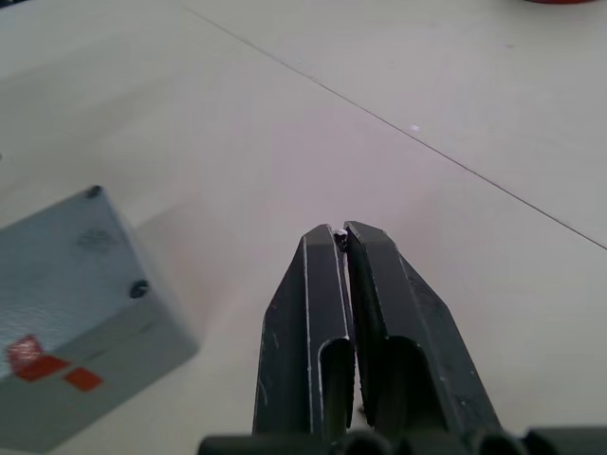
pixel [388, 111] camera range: 281 mm
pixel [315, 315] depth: 64 mm
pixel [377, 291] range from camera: 67 mm
